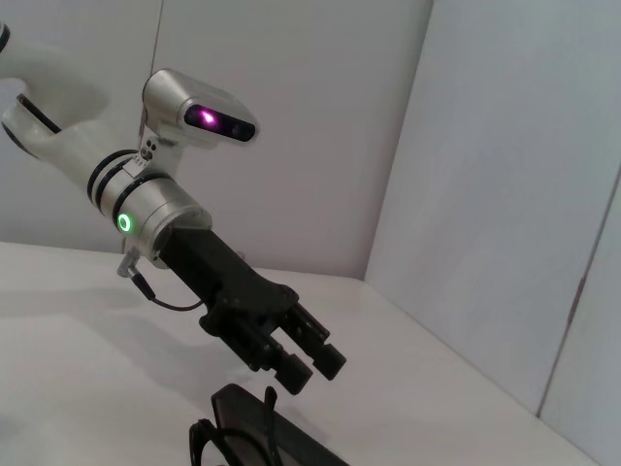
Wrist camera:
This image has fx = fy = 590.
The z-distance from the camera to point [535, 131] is 641 mm.
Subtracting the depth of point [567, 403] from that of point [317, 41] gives 241 mm.
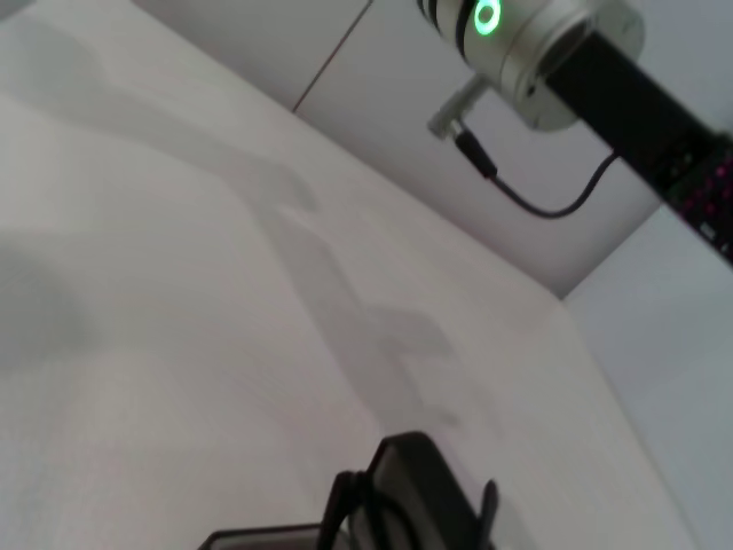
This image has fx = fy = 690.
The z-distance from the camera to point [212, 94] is 566 mm.
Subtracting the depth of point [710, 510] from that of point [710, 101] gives 158 mm.
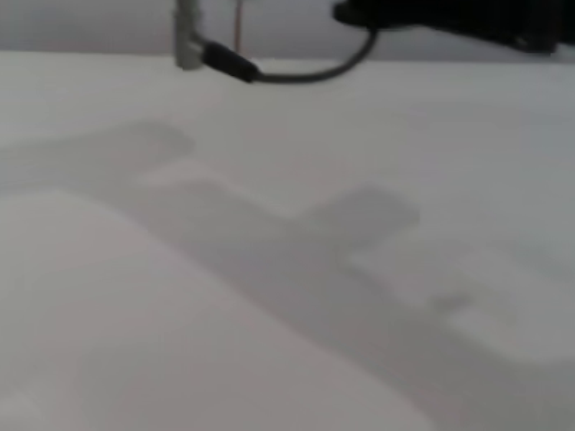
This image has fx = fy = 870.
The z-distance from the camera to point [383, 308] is 407 mm.
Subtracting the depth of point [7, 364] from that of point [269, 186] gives 137 mm.
